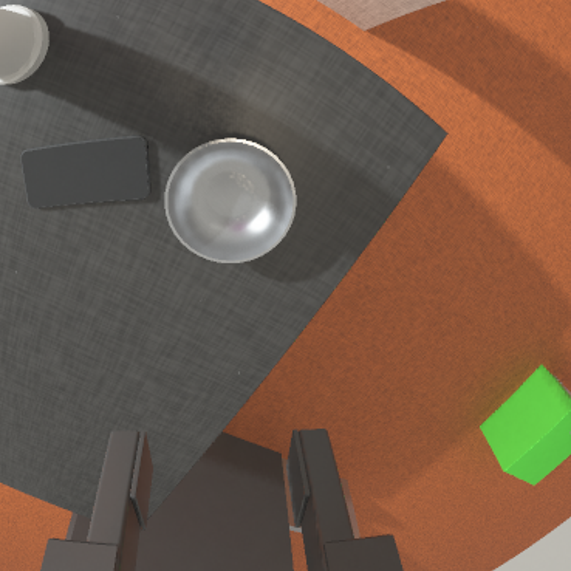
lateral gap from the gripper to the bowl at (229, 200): Right 13 mm
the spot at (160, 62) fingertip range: 371 mm
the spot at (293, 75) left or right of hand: Right
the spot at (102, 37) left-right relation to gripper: Left
